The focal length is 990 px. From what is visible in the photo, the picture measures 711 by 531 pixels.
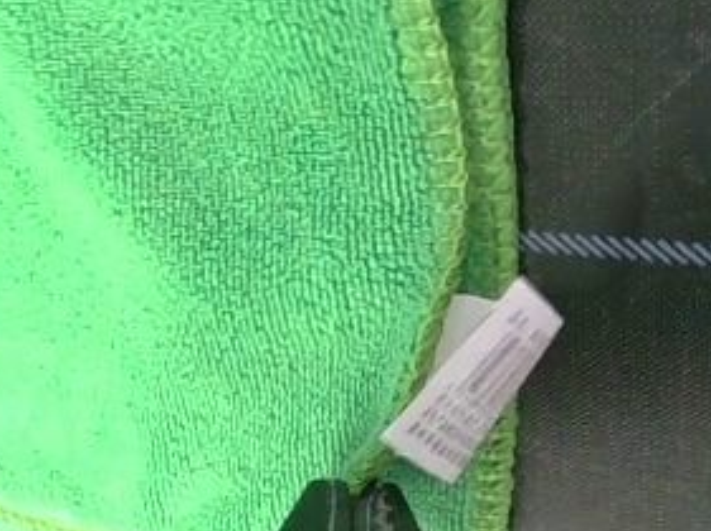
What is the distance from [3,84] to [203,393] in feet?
0.184

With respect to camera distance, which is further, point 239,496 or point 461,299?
point 239,496

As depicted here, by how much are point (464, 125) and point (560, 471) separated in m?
0.053

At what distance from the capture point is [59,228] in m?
0.162

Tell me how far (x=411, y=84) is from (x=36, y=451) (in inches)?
4.42

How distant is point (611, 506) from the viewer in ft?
0.461

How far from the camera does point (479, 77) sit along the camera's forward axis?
0.121 m

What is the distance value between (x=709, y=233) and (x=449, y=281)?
33 millimetres

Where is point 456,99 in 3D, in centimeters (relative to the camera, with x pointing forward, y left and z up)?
(12.2, -1.2, 2.0)

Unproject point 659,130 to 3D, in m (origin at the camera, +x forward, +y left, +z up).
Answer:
(0.116, -0.035, 0.015)

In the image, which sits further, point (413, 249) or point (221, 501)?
point (221, 501)

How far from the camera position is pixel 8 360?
183 mm

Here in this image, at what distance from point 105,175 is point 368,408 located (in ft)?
0.172

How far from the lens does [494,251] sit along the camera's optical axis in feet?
0.426

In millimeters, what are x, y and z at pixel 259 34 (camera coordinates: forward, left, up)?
(130, 12, 29)

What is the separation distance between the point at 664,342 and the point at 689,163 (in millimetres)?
24

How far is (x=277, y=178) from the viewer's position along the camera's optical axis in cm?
13.8

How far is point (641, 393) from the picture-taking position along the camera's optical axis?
0.131 meters

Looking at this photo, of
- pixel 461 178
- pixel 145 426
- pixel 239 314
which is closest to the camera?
pixel 461 178

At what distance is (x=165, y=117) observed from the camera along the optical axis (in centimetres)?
14.3

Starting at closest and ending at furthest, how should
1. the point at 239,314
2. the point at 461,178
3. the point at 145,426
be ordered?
1. the point at 461,178
2. the point at 239,314
3. the point at 145,426

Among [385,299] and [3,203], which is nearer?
[385,299]

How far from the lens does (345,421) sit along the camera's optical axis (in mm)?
148
